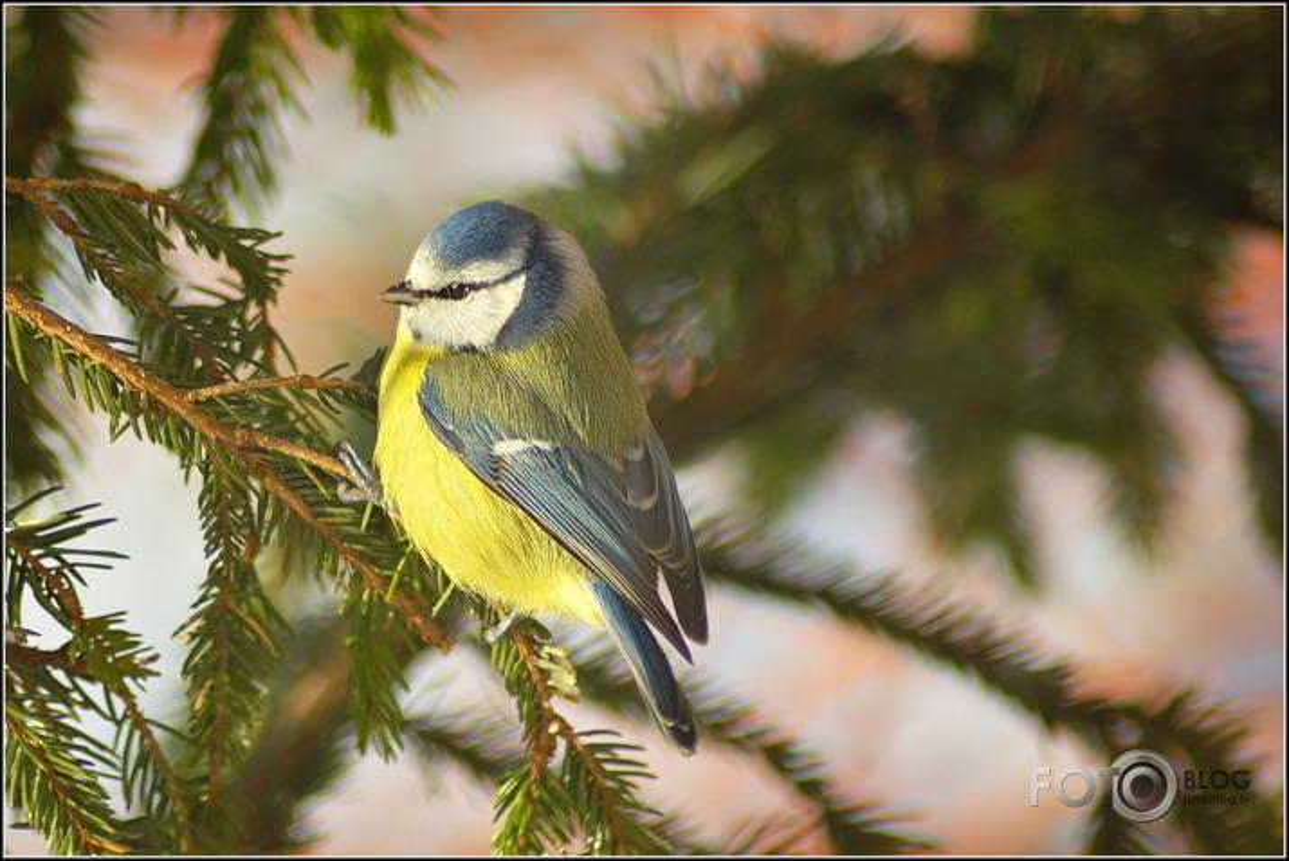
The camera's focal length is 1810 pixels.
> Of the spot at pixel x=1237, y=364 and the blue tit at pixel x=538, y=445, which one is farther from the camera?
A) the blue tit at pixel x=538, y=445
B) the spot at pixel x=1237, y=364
B) the spot at pixel x=1237, y=364
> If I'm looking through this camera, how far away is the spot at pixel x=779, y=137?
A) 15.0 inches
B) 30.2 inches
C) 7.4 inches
A) 15.0 inches
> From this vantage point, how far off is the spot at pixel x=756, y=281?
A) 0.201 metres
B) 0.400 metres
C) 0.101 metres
B) 0.400 metres
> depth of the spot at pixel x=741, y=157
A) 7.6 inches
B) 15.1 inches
B) 15.1 inches
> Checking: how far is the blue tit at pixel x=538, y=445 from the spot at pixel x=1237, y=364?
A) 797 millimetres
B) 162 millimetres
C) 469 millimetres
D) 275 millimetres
B) 162 millimetres
